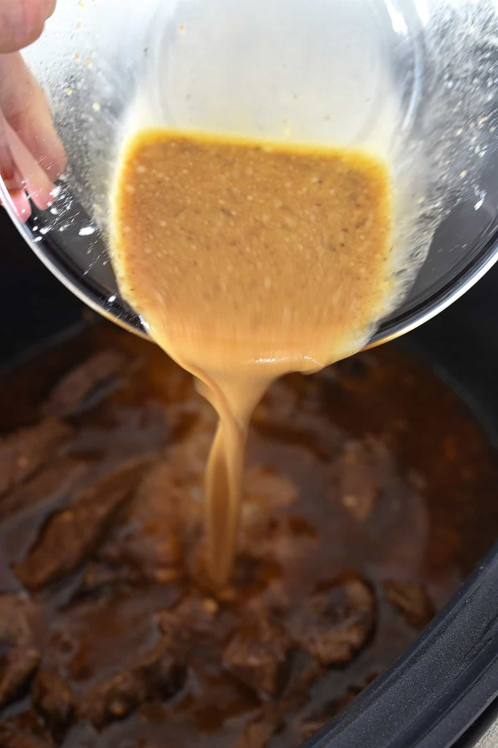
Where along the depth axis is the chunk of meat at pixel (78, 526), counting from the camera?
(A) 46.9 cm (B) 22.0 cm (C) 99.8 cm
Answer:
A
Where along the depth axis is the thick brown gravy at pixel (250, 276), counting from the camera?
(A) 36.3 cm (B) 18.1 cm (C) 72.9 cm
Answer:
A
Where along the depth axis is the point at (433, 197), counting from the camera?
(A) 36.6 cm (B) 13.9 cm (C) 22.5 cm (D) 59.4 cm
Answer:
A
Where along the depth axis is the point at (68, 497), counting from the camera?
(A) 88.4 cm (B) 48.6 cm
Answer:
B
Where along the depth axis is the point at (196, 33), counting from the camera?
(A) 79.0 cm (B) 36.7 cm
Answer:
B
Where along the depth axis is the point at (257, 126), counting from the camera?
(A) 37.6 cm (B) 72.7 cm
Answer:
A
